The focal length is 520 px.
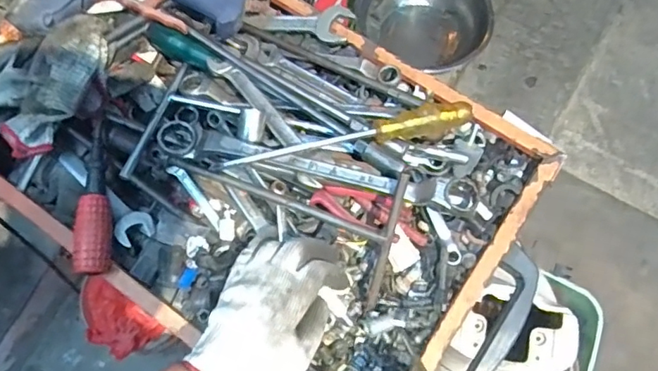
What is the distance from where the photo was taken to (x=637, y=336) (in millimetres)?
1242

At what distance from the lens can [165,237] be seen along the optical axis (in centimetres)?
50.8

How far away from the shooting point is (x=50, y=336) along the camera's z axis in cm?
126.8

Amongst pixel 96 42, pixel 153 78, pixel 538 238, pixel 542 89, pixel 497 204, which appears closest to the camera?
pixel 96 42

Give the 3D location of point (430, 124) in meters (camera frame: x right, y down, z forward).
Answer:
(0.093, -0.055, 0.473)

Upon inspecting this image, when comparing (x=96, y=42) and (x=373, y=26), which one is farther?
(x=373, y=26)

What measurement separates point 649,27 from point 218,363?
173.7 centimetres

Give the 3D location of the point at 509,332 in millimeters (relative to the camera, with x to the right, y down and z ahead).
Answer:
(169, 137, 486)

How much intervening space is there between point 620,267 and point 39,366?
4.723 ft

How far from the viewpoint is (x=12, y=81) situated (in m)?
0.501

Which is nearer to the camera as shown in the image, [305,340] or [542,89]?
[305,340]

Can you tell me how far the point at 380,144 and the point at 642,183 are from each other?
3.830 feet

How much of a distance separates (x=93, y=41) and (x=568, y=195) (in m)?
1.252

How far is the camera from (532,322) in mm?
812

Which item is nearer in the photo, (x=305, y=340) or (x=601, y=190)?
(x=305, y=340)

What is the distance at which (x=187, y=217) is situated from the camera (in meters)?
0.513

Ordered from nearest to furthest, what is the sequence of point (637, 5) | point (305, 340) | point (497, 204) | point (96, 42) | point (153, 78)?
point (305, 340) < point (96, 42) < point (497, 204) < point (153, 78) < point (637, 5)

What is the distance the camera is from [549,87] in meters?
1.445

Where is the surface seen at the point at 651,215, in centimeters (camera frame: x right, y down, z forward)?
(81.7, 7.6, 131.9)

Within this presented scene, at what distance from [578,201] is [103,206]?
1230mm

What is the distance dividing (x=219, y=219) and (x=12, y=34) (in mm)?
263

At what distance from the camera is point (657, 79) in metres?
1.522

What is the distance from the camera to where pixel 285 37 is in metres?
0.578
